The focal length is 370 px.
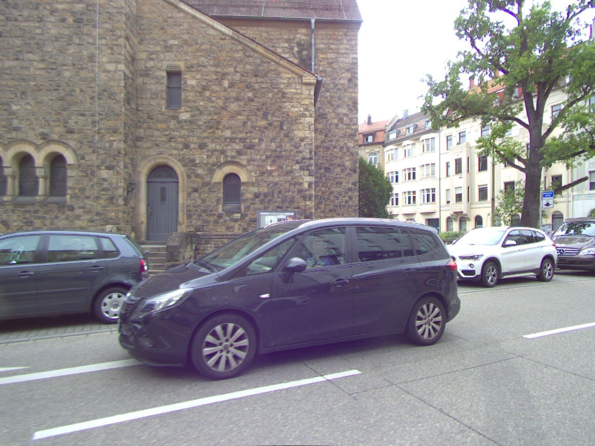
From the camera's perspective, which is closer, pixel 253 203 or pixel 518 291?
pixel 518 291

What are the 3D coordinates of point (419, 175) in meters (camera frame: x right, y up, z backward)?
(18.10, 6.83, -54.57)

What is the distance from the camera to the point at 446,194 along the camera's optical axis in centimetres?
5080

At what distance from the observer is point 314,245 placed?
4.62 meters

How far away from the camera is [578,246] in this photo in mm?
12062

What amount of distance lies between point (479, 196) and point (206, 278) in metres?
52.1

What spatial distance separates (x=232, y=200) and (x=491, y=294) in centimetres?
993

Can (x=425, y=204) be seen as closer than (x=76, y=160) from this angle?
No

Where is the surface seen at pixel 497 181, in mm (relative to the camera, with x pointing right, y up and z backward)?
(24016, 4819, -44049)

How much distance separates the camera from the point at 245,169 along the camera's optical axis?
1357cm

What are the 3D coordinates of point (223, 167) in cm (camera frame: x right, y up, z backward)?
(-272, 199, -1356)

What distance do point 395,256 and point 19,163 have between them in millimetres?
13644

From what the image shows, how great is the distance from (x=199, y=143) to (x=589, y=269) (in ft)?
49.4

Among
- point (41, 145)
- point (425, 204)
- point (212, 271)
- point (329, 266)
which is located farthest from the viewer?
point (425, 204)

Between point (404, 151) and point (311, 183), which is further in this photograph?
point (404, 151)

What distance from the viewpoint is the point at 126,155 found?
42.5 ft

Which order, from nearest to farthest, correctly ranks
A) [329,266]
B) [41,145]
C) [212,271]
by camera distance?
[212,271] < [329,266] < [41,145]

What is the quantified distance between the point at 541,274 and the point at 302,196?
26.2 ft

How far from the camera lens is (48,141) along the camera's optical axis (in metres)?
12.2

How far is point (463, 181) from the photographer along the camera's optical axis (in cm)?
4733

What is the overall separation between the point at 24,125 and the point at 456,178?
47.1 metres

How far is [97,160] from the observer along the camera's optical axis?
1235 cm

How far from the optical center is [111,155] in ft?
40.5
